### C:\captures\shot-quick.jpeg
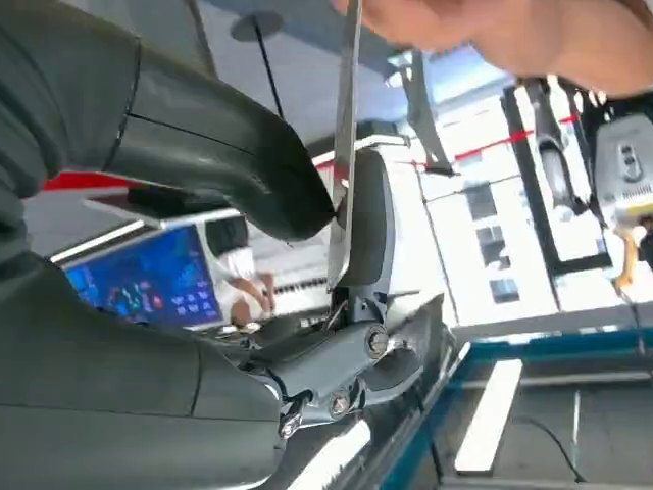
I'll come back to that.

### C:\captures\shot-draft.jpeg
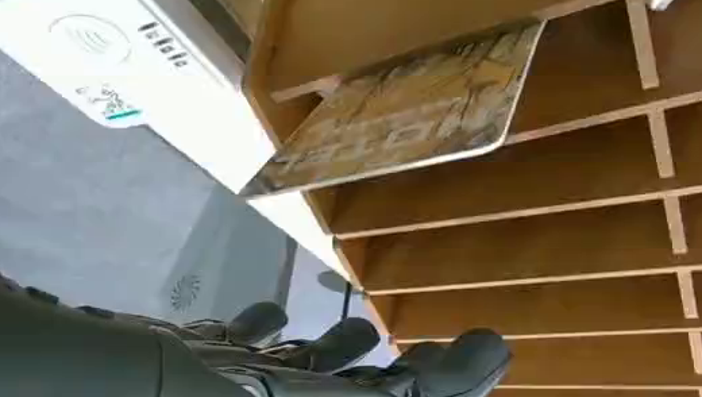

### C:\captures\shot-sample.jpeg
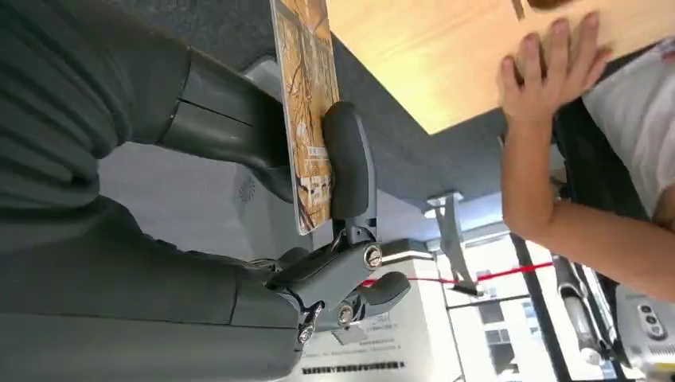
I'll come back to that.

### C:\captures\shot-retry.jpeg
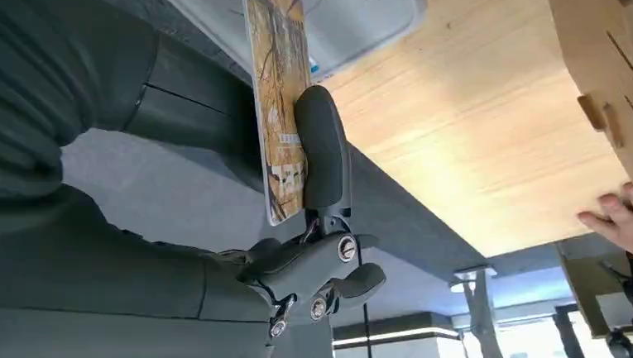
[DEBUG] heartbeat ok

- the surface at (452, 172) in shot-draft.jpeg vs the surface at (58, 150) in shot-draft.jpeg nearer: the surface at (452, 172) in shot-draft.jpeg
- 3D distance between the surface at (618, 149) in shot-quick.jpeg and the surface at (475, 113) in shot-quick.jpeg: 15.4 ft
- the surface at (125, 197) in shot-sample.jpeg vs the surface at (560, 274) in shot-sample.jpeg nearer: the surface at (560, 274) in shot-sample.jpeg
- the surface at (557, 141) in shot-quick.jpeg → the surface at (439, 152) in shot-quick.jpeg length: 5.6 ft
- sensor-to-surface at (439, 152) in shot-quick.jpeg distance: 11.4 ft
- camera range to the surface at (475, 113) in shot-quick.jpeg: 19.6 ft
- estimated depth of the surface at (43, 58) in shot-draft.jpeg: 0.8 ft
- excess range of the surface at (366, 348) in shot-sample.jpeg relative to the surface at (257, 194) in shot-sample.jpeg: 13.3 ft
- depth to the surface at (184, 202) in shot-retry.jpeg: 6.5 ft
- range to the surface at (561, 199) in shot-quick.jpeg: 5.9 ft
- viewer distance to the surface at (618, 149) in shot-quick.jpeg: 5.2 ft
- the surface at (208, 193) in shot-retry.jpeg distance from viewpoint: 6.2 ft
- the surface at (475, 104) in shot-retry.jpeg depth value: 0.8 ft
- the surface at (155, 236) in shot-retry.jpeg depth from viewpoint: 7.7 ft
